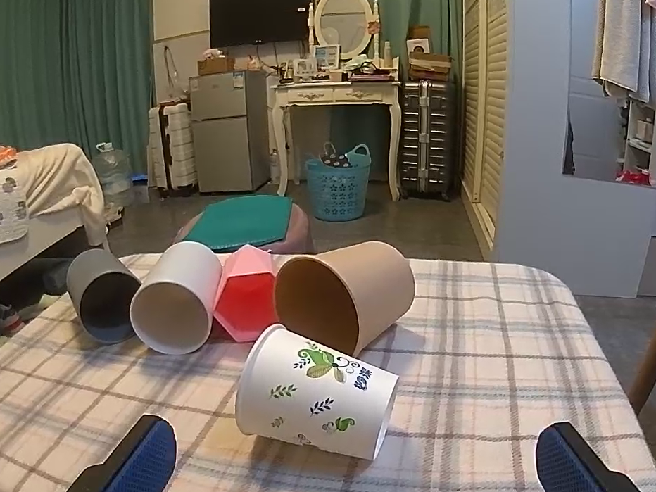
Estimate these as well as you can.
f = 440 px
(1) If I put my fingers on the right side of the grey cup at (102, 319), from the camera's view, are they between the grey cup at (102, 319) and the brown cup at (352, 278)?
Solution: yes
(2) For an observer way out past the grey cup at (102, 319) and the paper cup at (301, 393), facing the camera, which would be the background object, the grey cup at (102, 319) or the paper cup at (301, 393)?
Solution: the paper cup
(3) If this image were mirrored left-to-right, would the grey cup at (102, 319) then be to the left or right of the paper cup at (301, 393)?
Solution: right
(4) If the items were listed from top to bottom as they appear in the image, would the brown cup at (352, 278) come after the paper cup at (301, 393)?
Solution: no
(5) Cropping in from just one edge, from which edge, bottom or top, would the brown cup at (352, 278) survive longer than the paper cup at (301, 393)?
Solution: bottom
